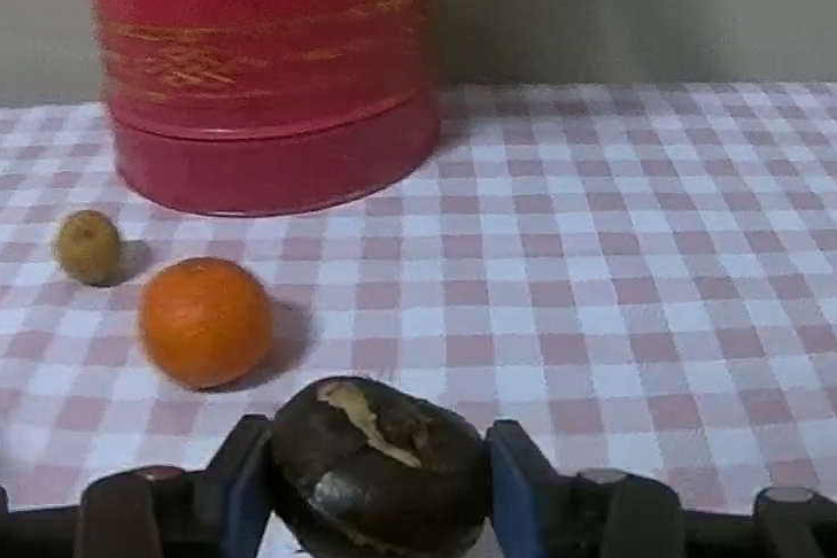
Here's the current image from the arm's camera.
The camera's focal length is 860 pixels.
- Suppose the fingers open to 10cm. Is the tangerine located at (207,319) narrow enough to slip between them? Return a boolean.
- True
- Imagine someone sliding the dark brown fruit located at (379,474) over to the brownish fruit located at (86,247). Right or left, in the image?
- Left
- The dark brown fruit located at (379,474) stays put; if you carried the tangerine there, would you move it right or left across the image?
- Right
